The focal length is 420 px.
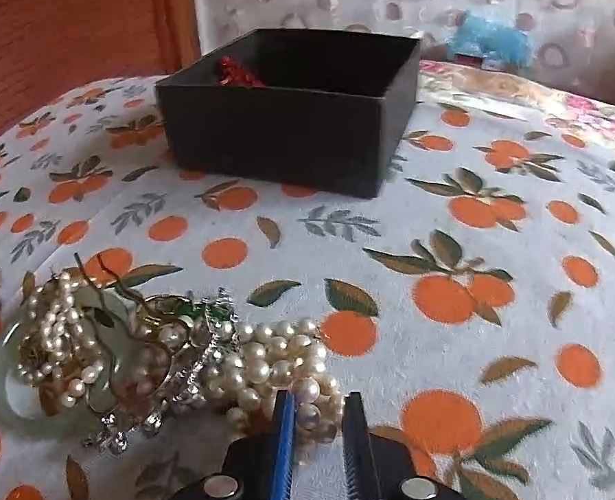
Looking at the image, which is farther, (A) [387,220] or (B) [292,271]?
(A) [387,220]

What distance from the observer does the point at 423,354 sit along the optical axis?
147 millimetres

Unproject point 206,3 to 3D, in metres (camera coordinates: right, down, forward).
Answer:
(-0.558, -1.383, 2.014)

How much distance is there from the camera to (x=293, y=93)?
19.1 centimetres

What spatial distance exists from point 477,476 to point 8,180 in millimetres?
363

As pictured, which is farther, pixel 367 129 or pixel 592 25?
pixel 592 25

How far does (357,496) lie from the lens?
76mm

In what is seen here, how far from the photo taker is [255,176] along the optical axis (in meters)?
0.236

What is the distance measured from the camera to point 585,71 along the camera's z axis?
1529mm

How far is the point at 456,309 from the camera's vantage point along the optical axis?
0.531 feet

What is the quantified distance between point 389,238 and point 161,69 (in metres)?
1.317

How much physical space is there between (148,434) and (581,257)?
209mm

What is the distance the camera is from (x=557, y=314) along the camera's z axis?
15.7 cm

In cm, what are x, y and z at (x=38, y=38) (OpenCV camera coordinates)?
(-64.0, -52.9, 77.1)

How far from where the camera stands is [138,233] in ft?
0.684

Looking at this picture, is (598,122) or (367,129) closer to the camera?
(367,129)

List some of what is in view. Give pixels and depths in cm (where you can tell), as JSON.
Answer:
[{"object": "pale green bangle", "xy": [11, 387]}, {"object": "pearl strand", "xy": [313, 423]}, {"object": "black open box", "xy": [279, 141], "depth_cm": 21.3}, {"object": "red cord", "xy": [235, 73]}]

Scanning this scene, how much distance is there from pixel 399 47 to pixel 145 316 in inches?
9.34
